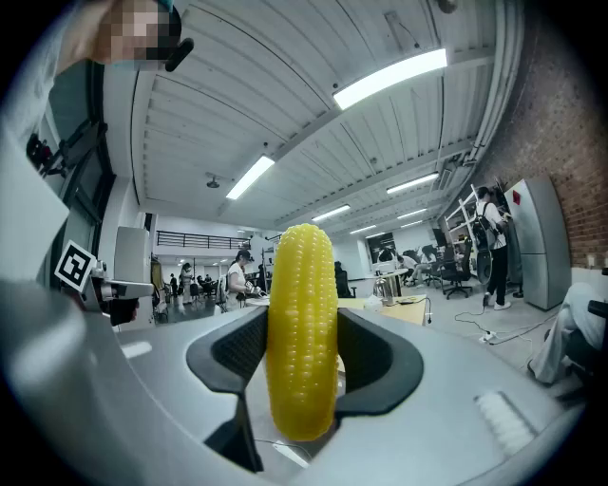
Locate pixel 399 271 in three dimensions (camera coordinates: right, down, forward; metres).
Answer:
(1.916, 0.746, 2.585)

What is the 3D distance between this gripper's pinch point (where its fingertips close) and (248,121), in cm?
196.7

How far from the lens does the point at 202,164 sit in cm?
177.9

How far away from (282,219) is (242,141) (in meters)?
2.932

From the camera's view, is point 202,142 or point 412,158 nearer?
point 202,142

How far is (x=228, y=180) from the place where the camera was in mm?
2301

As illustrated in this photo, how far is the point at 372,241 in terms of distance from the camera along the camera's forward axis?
16.960 ft

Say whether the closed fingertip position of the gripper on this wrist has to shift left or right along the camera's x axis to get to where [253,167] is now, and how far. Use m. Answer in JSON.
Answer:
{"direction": "left", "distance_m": 0.665}

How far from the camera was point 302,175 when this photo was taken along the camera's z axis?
2.585 m

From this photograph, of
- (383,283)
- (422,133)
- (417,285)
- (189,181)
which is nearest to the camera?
(383,283)

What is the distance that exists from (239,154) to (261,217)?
2497 millimetres

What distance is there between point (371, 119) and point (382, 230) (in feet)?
13.292

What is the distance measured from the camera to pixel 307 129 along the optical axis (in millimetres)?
1553

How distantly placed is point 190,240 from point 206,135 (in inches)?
199.72

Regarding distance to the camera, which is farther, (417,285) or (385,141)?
(417,285)

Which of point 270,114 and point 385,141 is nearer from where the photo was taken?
point 270,114

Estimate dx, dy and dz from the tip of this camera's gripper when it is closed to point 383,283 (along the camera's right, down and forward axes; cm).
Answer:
(61.9, 32.5, 91.4)

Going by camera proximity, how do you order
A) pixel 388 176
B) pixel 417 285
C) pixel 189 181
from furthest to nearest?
pixel 417 285
pixel 388 176
pixel 189 181

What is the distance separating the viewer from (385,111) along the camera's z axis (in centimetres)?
136.6

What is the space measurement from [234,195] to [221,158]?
604 millimetres

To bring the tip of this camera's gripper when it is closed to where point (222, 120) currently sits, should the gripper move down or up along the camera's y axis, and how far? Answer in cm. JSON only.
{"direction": "up", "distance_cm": 137.2}

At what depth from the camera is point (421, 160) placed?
7.138 feet

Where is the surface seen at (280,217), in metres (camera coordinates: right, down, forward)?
(-0.788, -0.561, 4.439)

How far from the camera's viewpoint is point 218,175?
210.0 centimetres

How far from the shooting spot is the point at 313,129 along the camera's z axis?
4.872 ft

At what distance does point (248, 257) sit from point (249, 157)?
1524 mm

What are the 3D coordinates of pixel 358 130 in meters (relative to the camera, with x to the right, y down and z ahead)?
(0.746, -1.487, 1.692)
